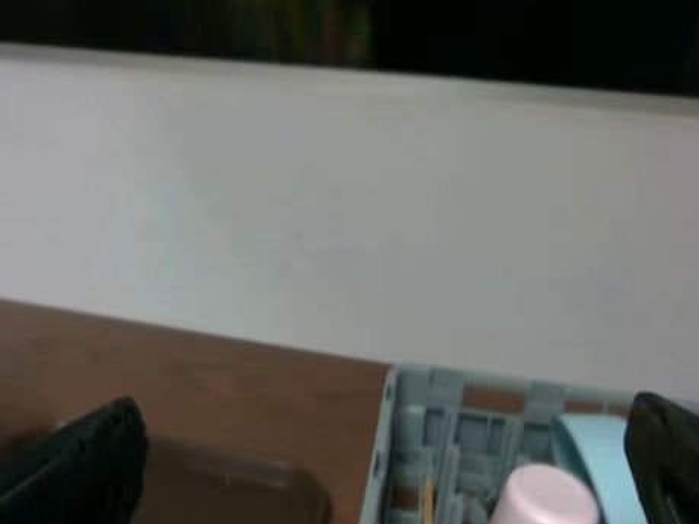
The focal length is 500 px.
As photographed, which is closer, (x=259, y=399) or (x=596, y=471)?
(x=596, y=471)

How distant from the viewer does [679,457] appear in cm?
7.7

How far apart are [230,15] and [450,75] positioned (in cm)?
30.3

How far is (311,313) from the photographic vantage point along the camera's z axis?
2.230 ft

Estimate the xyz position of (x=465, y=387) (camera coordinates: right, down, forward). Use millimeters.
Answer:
(110, 119, 463)

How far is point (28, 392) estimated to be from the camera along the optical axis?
0.563 metres

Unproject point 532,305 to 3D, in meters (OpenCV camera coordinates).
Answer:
(0.231, 0.055, 0.613)

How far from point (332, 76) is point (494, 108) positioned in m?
0.201

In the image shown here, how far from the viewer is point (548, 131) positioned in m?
0.563

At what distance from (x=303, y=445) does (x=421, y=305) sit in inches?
9.30

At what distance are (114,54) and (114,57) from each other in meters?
0.014

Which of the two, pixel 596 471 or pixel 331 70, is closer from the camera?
pixel 596 471

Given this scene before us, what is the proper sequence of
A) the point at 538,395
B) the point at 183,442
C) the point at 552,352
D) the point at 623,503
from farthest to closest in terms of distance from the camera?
the point at 552,352, the point at 183,442, the point at 538,395, the point at 623,503

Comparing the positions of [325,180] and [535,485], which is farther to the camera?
[325,180]

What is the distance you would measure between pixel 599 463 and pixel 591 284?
325 mm

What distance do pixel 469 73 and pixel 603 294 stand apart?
0.322m

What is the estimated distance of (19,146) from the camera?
71.5 cm

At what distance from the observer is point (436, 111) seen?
584 millimetres

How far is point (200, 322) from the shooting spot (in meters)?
0.721

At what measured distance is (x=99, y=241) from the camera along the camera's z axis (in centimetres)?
72.3

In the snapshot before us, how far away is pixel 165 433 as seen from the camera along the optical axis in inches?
20.10

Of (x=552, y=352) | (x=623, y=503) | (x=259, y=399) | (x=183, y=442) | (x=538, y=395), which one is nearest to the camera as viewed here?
(x=623, y=503)

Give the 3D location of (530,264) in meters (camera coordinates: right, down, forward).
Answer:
(0.225, 0.003, 0.602)
